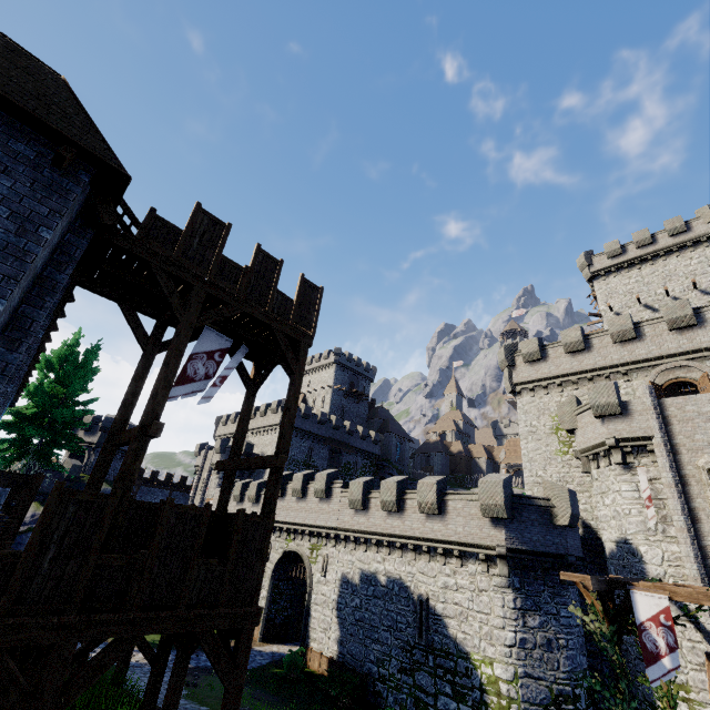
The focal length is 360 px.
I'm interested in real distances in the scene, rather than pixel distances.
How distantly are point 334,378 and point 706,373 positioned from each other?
166 feet

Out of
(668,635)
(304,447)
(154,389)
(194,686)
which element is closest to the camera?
(154,389)

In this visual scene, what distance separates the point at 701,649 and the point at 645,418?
9918 millimetres

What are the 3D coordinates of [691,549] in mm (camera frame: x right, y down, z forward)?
(15093, 8728, 15914)

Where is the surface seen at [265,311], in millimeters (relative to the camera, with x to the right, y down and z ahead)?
(-2877, -1412, 11438)

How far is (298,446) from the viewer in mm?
49188

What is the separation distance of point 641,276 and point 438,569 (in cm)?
3477

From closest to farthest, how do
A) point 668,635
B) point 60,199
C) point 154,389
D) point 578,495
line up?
point 60,199
point 154,389
point 668,635
point 578,495

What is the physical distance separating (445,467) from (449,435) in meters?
8.76

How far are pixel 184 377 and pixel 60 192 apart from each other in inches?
256

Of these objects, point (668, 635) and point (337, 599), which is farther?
point (337, 599)

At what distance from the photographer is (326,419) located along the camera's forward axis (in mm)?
52750

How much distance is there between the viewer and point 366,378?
7088 centimetres

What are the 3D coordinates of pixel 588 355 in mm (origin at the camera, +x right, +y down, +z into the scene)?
(16805, 40, 25547)

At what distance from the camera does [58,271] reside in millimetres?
7707

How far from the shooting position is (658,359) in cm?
2262

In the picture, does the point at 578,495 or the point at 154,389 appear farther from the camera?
the point at 578,495

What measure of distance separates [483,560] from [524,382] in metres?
14.6

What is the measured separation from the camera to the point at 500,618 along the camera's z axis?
55.8 feet

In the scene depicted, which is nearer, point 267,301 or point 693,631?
point 267,301

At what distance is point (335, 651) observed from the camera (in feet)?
73.6

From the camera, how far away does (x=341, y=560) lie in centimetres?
2492

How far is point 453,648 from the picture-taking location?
58.7ft
